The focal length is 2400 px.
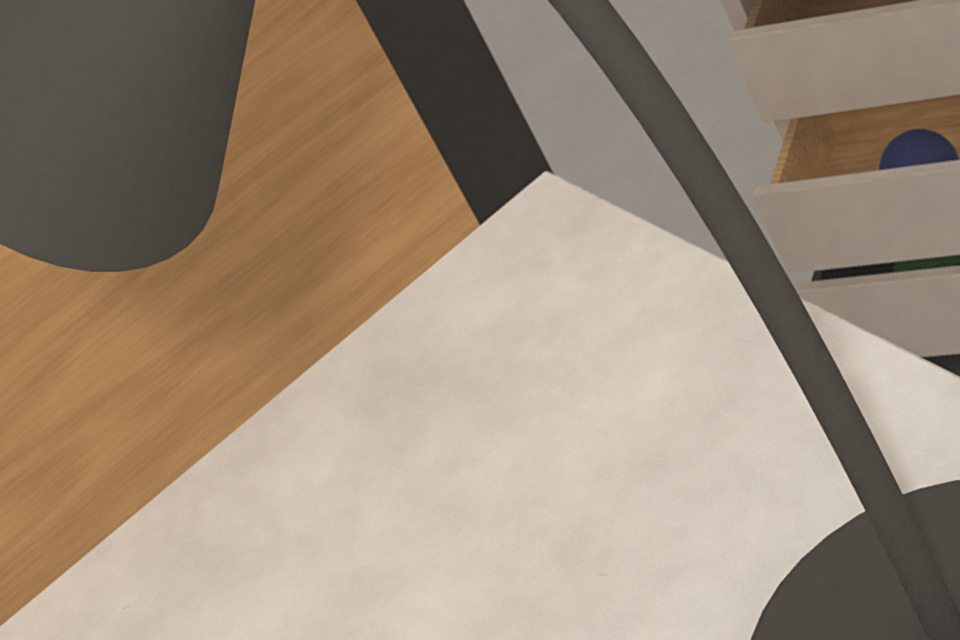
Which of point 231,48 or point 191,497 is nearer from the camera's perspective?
point 231,48

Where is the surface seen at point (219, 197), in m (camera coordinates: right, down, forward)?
(-0.122, -0.058, 1.129)

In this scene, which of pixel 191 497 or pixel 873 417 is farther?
pixel 191 497

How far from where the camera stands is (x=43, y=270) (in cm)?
109.1

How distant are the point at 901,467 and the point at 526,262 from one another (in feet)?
0.754

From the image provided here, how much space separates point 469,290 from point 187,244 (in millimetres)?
355

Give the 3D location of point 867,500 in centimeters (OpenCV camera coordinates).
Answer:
(11.3, 5.3, 70.0)

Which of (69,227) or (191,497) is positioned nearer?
(69,227)

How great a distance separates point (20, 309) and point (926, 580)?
51.2 centimetres

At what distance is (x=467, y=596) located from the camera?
34.21 inches

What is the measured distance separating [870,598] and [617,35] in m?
0.244

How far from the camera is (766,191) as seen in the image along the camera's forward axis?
6.481ft

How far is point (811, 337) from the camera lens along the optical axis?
0.663m

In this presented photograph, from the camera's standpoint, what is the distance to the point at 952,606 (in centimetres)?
73.1

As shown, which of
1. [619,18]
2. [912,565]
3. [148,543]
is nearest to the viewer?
[619,18]

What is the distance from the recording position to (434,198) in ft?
3.930

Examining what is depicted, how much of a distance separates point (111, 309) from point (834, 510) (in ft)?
1.381

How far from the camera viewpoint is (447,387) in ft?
3.161

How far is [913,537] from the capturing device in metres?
0.710

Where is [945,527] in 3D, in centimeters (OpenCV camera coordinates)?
(15.0, 6.7, 77.2)

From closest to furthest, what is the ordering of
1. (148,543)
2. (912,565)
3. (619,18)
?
1. (619,18)
2. (912,565)
3. (148,543)

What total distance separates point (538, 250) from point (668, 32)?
65.01 inches

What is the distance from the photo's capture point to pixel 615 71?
607 mm
